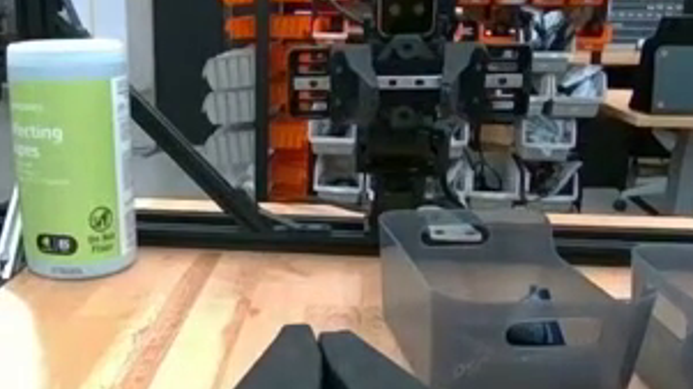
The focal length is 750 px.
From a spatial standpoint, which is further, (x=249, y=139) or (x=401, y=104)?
(x=249, y=139)

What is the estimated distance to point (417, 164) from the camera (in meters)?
0.740

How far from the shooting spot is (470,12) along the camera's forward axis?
7.720 ft

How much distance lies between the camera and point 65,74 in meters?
0.612

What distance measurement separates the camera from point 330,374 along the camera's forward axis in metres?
0.087

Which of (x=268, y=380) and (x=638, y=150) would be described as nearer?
(x=268, y=380)

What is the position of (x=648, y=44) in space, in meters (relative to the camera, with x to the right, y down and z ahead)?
(0.830, -0.415, 2.254)

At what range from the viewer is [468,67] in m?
0.569

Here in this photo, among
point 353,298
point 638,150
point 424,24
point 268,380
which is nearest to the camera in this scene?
point 268,380

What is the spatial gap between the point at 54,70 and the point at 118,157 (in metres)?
0.096

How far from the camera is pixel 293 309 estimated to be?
0.622 metres

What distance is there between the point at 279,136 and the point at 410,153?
1837mm

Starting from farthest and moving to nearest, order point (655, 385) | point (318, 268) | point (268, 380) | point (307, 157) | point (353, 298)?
point (307, 157), point (318, 268), point (353, 298), point (655, 385), point (268, 380)

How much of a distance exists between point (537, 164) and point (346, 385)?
2.400 m

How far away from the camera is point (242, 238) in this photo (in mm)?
757

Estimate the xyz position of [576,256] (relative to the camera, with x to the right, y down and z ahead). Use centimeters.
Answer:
(21.4, 6.0, 74.6)

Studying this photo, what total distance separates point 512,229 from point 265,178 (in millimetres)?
1934

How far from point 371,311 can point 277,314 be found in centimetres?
7.8

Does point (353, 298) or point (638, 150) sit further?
point (638, 150)

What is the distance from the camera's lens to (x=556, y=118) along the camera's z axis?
91.66 inches

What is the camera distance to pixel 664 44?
2.219 meters

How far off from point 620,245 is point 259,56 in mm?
1927

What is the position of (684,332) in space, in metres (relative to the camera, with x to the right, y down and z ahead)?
(0.199, 0.083, 0.474)
